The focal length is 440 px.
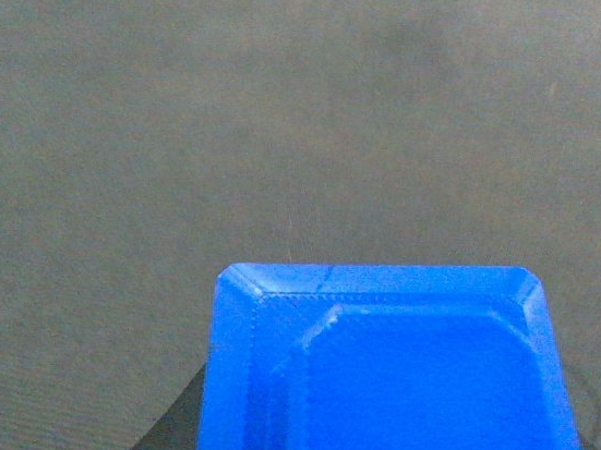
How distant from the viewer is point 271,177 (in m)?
0.297

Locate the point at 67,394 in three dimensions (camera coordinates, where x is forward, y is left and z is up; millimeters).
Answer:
(197, 104, -76)

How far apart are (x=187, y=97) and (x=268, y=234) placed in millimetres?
160

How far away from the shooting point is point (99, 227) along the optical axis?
10.36 inches

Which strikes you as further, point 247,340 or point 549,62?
point 549,62

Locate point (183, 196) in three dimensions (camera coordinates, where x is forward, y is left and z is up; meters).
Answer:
(0.282, 0.073, 0.018)

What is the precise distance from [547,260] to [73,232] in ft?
0.914

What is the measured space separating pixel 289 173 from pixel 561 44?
0.356 m

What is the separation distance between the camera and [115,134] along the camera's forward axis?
0.324 metres

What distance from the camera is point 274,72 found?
1.283 ft

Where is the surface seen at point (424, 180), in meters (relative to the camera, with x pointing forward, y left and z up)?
(0.300, -0.085, 0.030)

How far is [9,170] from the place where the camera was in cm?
29.5

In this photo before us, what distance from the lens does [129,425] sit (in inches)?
7.43

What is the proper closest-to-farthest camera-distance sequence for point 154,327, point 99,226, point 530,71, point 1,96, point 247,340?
point 247,340
point 154,327
point 99,226
point 1,96
point 530,71

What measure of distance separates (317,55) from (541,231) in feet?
0.842

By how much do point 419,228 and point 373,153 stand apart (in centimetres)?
7.5

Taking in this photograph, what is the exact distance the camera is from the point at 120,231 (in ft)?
0.857

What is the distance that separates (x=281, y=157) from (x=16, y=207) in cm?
16.7

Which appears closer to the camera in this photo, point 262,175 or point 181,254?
point 181,254

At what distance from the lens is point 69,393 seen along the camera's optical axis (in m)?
0.197

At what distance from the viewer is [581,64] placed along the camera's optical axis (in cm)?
42.6

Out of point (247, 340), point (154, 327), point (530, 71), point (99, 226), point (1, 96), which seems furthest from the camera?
point (530, 71)

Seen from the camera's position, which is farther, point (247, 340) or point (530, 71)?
point (530, 71)
